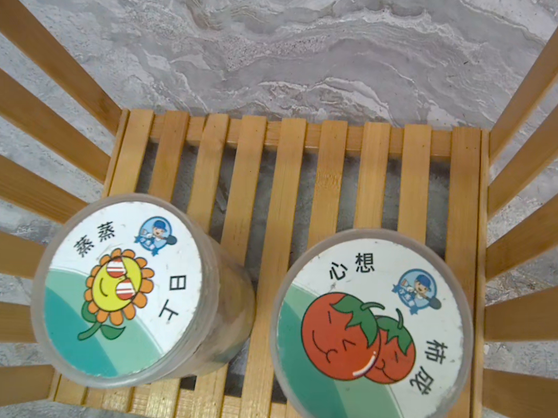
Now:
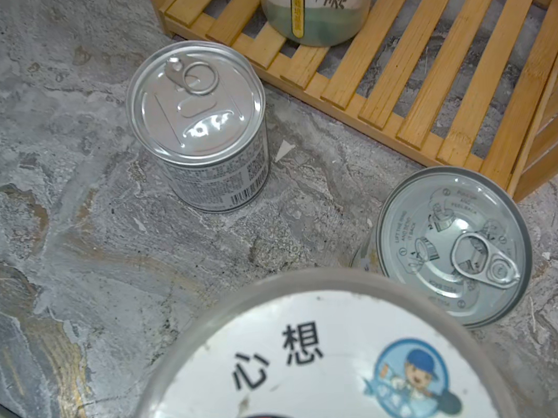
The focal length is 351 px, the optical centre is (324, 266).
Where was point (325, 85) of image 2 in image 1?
[237, 413]
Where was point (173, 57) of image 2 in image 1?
out of view
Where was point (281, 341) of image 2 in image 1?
moved
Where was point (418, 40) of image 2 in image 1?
hidden
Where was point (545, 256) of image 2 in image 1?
out of view
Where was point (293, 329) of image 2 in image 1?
moved
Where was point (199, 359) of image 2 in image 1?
moved
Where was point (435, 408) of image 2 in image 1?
moved
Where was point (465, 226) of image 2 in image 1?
out of view
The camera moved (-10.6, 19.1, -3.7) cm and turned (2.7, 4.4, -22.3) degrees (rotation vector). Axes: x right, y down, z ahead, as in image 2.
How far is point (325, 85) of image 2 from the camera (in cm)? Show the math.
In image 1: (237, 413)
Lens distortion: small, but non-square pixels can throw off triangulation
Estimated depth ≈ 25.7 cm
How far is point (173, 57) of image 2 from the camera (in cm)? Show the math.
In image 1: out of view, so can't triangulate
Estimated depth ≈ 20.6 cm
